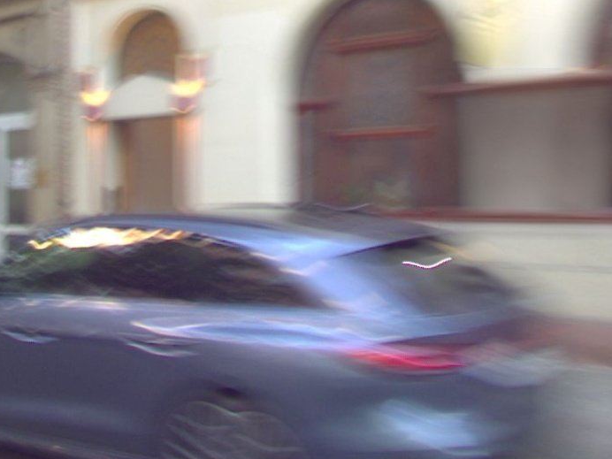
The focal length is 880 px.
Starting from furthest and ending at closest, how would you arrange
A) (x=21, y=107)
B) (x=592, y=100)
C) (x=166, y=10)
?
1. (x=21, y=107)
2. (x=166, y=10)
3. (x=592, y=100)

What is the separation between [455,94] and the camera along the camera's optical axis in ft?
27.7

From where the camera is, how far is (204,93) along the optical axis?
9774 millimetres

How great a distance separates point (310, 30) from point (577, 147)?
9.78 feet

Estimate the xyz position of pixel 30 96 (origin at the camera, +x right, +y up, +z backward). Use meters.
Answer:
(-3.83, 1.78, -11.84)

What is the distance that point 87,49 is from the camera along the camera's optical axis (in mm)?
10836

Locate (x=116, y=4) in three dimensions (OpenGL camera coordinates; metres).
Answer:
(-2.35, 2.70, -10.59)

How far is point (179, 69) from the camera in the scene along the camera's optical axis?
12.3 metres

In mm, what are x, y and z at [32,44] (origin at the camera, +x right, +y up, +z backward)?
(-3664, 2392, -11331)

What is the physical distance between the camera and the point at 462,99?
8.44m

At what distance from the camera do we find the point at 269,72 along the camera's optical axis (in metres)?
9.31

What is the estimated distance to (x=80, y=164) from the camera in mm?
10939

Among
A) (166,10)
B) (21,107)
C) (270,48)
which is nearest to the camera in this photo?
(270,48)

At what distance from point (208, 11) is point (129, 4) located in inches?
50.5

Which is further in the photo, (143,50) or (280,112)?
(143,50)

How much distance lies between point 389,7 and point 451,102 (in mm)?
2797

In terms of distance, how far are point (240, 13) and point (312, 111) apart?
4.37 ft

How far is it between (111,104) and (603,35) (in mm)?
5649

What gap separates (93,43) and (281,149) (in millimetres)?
3180

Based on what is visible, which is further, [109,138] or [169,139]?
[169,139]

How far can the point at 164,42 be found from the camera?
1044cm

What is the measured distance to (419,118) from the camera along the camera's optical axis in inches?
343

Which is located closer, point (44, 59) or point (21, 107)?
point (44, 59)
